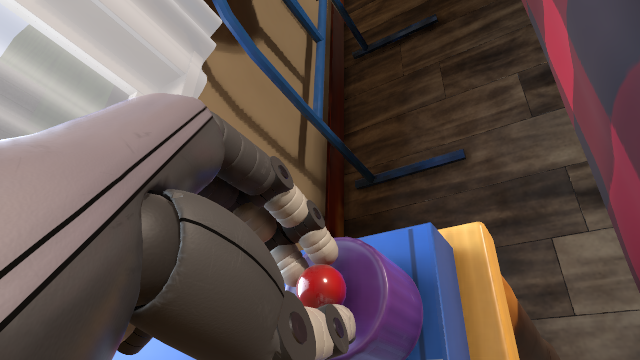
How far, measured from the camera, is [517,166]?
2.971 ft

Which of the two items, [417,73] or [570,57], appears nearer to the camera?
[570,57]

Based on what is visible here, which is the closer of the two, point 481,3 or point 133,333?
point 133,333

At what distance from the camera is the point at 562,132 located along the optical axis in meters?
0.887

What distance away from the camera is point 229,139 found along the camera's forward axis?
0.434ft

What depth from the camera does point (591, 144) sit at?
0.366 metres

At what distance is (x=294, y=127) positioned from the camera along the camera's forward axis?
102.4 centimetres

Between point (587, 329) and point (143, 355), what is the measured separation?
0.736 meters

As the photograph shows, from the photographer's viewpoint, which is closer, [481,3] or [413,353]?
[413,353]

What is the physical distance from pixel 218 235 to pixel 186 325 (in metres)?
0.018

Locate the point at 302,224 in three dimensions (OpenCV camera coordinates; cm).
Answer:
(-0.7, 1.9, 16.8)

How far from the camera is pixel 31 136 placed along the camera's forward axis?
0.069 meters

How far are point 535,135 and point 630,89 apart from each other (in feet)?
2.474

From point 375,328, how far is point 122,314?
0.119m

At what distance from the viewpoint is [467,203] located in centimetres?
92.8

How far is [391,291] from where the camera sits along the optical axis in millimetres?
168

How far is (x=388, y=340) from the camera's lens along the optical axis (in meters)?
0.169

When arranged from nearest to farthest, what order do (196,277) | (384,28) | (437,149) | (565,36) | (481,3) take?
(196,277) → (565,36) → (437,149) → (481,3) → (384,28)

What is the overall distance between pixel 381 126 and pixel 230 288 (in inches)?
45.15

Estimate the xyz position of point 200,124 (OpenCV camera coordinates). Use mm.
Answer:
(-33, -15, 109)

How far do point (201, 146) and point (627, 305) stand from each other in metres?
0.836

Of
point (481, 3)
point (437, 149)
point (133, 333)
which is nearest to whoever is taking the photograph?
point (133, 333)

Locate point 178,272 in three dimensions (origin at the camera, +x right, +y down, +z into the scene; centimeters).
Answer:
(-2.6, 1.7, 7.3)
